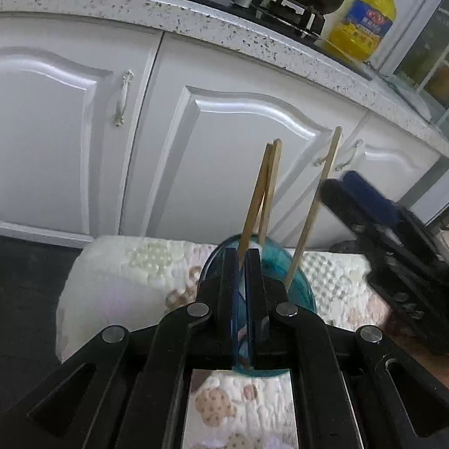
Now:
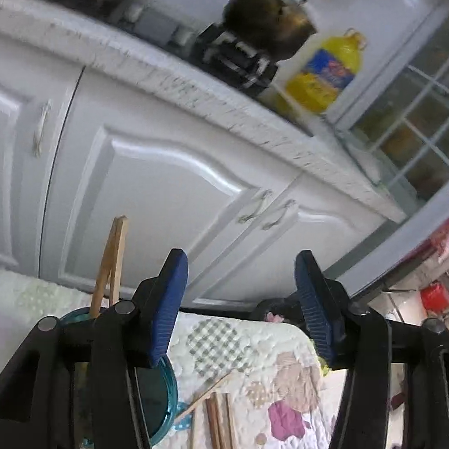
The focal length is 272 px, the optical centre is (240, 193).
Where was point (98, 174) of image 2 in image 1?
[183, 134]
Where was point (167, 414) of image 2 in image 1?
hidden
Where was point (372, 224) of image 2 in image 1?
[428, 161]
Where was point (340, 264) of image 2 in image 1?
[404, 201]
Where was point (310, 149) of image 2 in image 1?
[374, 90]
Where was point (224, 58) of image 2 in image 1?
[276, 17]
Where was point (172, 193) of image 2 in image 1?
[254, 143]
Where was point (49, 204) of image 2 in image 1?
[131, 172]
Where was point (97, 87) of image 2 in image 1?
[179, 51]
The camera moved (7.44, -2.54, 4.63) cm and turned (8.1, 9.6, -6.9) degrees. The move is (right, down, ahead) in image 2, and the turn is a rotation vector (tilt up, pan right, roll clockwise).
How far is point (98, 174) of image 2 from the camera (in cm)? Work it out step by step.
Same point in image 1: (183, 134)
Lens distortion: too large to triangulate
Depth by eye ≈ 43.9 cm
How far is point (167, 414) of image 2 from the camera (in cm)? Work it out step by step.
Same point in image 1: hidden, so can't triangulate
Depth by eye ≈ 16.9 cm
